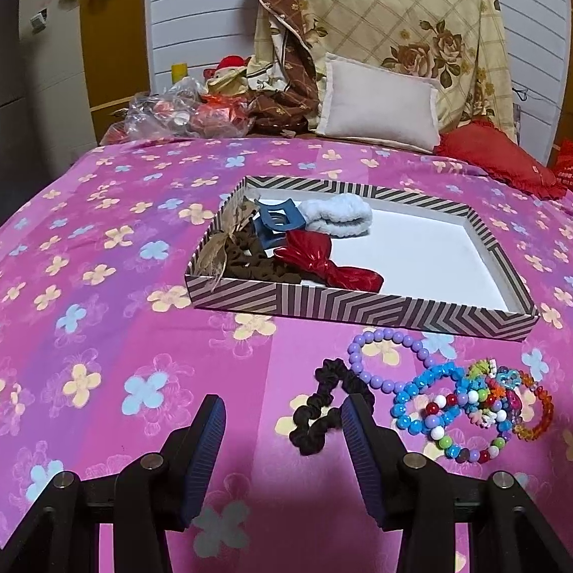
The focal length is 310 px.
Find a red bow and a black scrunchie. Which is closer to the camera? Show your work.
Red bow: at (325, 264), depth ≈ 28.0 cm
Black scrunchie: at (325, 412), depth ≈ 20.3 cm
Depths: 20.3 < 28.0
Closer: black scrunchie
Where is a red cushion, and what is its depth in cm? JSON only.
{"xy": [501, 156], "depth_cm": 61.2}
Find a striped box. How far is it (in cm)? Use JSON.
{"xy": [360, 312], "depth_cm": 24.5}
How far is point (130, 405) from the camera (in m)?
0.204
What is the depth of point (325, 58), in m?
0.782
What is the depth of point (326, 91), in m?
0.812
